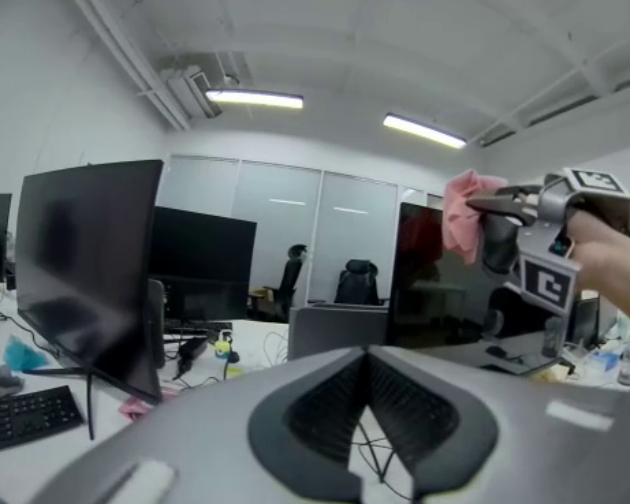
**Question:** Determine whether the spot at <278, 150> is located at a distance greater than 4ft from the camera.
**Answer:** yes

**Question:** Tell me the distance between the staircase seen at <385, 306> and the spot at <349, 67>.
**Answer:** There isn't a staircase in this view.

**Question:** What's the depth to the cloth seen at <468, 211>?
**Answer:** 0.7ft

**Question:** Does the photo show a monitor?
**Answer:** yes

